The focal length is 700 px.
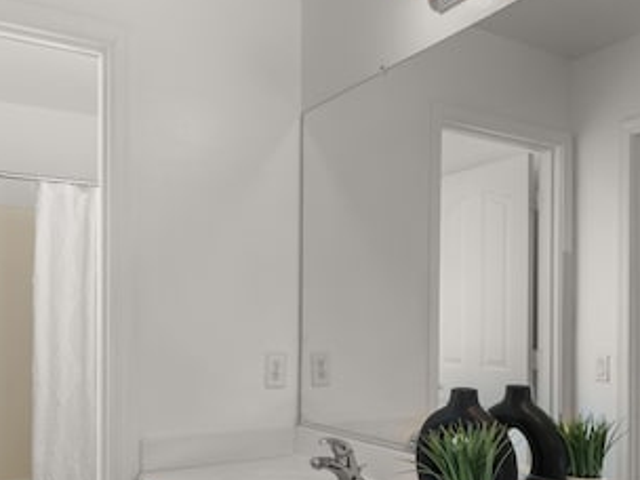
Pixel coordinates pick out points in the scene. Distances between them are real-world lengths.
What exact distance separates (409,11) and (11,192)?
2540 millimetres

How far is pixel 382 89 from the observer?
6.78 ft

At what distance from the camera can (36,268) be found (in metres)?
3.41

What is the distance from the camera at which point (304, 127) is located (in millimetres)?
2366

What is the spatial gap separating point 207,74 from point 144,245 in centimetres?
57

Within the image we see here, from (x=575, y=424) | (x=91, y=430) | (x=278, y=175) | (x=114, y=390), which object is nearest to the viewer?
(x=575, y=424)

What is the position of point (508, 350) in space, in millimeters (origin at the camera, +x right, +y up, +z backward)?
(429, -252, -1550)

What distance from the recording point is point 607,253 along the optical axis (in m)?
1.36

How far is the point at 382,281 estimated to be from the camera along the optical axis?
204cm

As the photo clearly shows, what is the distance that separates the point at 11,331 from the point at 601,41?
126 inches

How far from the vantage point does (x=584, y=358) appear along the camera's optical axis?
4.52 ft

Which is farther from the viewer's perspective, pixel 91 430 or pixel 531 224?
pixel 91 430

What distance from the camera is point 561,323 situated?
1.43 meters

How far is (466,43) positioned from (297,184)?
31.0 inches

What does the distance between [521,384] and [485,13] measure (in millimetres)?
873

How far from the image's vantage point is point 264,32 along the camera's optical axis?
7.74 feet

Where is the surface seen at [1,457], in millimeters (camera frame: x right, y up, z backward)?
(-1620, -1113, -3496)

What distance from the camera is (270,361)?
2.23 metres

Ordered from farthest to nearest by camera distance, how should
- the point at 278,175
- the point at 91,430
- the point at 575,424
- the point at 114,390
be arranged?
the point at 91,430 > the point at 278,175 > the point at 114,390 > the point at 575,424

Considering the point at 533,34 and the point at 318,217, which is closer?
the point at 533,34

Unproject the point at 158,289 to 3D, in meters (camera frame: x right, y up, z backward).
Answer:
(-0.47, -0.15, -2.07)

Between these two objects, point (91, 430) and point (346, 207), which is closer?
point (346, 207)

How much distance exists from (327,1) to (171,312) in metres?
1.09
